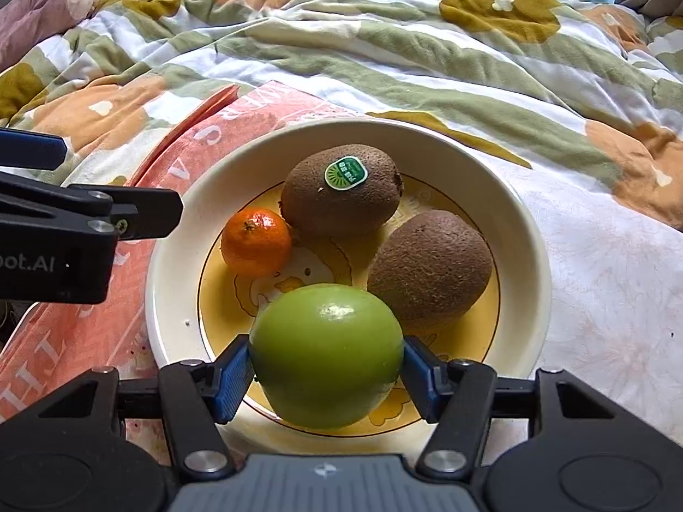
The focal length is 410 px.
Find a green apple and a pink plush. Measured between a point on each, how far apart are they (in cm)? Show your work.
Green apple: pixel (325, 348), depth ≈ 11.3 cm
Pink plush: pixel (59, 1), depth ≈ 65.6 cm
Difference across the image ≈ 84.5 cm
Depth difference = 65.6 − 11.3 = 54.3 cm
Total distance = √(difference across the image² + depth difference²) = √(84.5² + 54.3²) = 100.4 cm
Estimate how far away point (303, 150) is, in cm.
24.7
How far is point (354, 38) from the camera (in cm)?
65.6
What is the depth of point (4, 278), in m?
0.066
